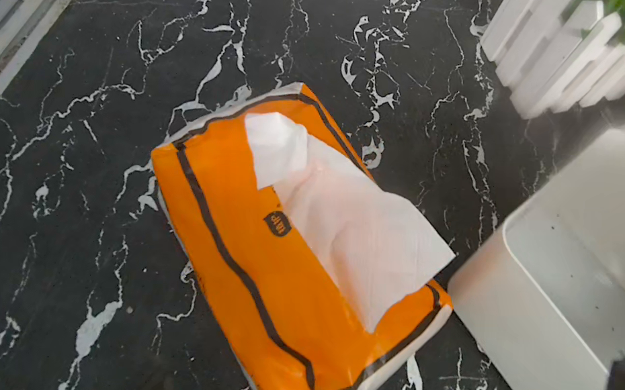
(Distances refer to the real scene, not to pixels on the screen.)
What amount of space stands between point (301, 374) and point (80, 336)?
0.122 m

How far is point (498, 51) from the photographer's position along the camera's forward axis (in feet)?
1.242

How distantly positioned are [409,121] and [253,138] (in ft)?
0.484

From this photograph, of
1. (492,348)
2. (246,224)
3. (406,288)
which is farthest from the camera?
(492,348)

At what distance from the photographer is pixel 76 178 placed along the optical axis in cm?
30.7

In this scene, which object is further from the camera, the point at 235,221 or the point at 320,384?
the point at 235,221

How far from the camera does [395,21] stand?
39.9cm

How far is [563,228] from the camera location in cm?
32.7

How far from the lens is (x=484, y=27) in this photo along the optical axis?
41.1 centimetres

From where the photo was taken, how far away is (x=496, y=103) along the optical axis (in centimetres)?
37.2

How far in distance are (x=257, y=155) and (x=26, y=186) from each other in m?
0.143

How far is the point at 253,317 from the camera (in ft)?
0.783

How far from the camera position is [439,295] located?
24.3 centimetres

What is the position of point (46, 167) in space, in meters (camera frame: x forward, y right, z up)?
(0.309, -0.157, 0.019)

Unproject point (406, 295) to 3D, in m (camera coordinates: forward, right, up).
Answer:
(0.225, 0.048, -0.045)

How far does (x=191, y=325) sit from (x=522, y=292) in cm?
18.2

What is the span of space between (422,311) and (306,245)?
0.224ft

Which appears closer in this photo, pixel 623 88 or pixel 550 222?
pixel 550 222

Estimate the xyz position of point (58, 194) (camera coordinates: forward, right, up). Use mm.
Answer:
(302, -145, 3)

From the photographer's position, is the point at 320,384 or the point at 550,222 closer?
the point at 320,384

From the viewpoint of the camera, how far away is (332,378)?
22.5 centimetres

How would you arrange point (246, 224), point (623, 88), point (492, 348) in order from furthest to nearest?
1. point (623, 88)
2. point (492, 348)
3. point (246, 224)

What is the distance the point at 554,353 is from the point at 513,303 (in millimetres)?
31
